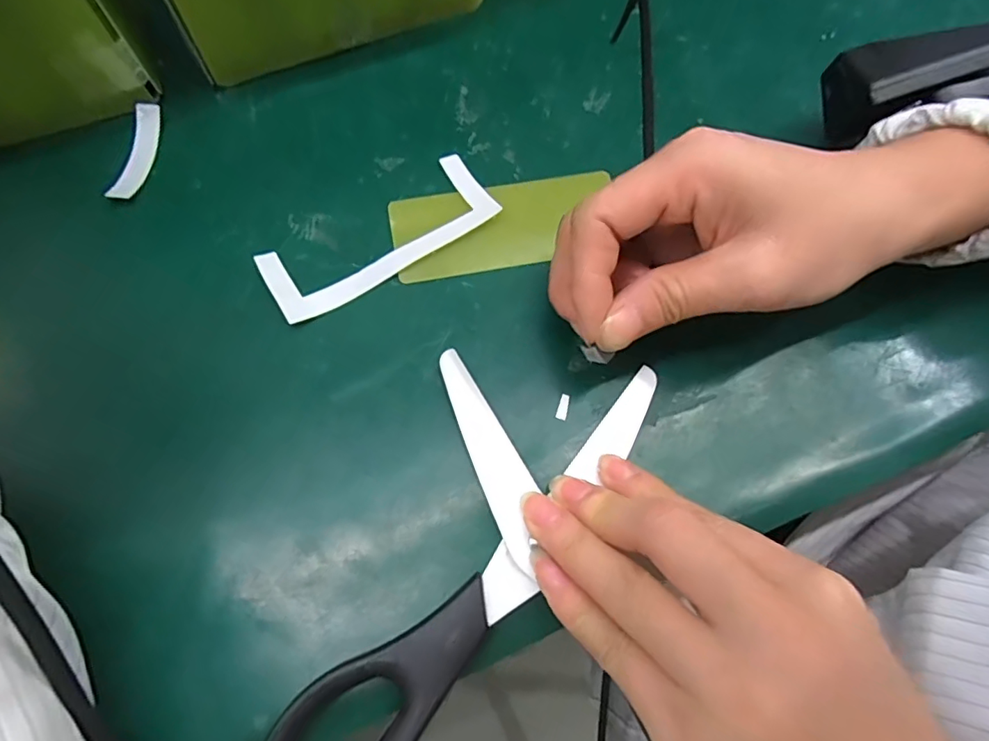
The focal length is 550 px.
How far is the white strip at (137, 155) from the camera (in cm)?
23.4
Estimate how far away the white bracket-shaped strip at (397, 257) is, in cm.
22.4
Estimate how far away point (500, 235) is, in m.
0.227
